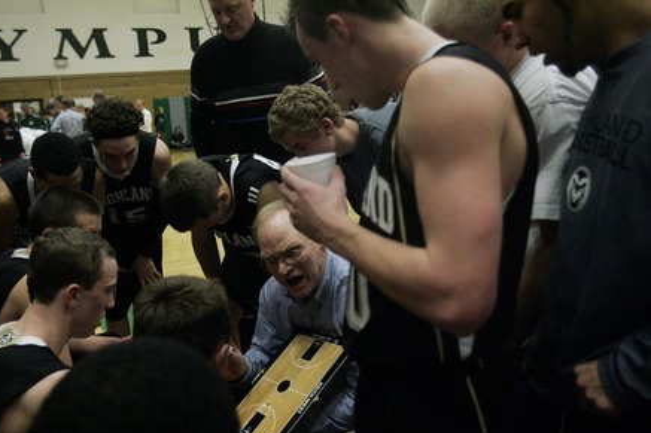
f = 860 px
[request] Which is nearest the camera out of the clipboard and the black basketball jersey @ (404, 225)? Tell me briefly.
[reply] The black basketball jersey is closer to the camera.
